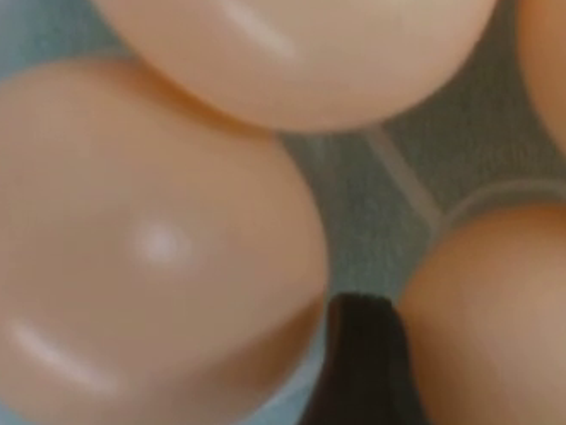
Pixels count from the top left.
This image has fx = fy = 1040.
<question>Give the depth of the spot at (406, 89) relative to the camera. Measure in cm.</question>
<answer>Relative to the camera, the spot at (406, 89) sits at a depth of 9.4 centimeters.</answer>
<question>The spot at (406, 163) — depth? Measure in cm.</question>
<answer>The camera sees the spot at (406, 163) at a depth of 14.1 centimeters.</answer>
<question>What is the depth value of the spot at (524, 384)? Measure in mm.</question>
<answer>Measured from the camera, the spot at (524, 384) is 103 millimeters away.</answer>
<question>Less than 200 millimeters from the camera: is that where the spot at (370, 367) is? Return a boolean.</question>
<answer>True</answer>
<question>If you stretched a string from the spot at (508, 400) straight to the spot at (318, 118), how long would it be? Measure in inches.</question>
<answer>The segment joining the spot at (508, 400) and the spot at (318, 118) has a length of 1.3 inches.</answer>
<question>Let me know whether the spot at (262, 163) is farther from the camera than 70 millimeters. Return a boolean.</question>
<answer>True</answer>
